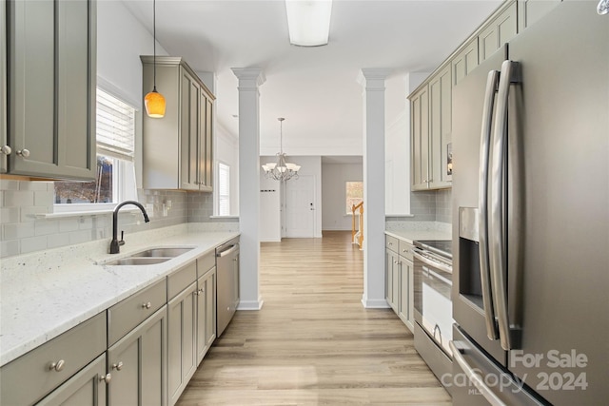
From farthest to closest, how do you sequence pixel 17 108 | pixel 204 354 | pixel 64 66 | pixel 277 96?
pixel 277 96 → pixel 204 354 → pixel 64 66 → pixel 17 108

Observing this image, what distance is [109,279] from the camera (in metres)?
1.39

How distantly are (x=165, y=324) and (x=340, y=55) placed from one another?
9.74ft

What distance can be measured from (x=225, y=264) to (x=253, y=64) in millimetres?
2208

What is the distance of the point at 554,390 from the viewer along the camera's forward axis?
2.43 feet

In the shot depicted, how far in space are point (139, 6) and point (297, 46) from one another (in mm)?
1344

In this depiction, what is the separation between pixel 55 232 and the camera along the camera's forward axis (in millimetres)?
1650

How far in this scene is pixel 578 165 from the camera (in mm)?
677

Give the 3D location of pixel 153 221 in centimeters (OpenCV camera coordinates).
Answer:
(-138, 17, 275)

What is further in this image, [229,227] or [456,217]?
[229,227]

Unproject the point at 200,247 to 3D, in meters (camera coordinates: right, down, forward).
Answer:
(-0.80, 0.34, 2.32)

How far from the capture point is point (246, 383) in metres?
2.07

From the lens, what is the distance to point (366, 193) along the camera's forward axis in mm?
3568

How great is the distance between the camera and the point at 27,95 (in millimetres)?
1091

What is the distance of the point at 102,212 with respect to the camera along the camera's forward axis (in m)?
2.03

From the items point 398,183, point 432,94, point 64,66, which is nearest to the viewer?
point 64,66

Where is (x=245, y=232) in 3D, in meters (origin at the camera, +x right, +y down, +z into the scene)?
(-0.67, 0.34, 3.46)

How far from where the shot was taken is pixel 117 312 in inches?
45.1

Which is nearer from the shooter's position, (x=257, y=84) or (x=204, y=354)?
(x=204, y=354)

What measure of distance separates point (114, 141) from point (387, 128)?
577cm

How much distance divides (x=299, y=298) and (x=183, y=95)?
8.67 feet

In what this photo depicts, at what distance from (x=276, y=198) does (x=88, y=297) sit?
8.04m

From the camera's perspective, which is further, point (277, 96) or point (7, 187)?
point (277, 96)
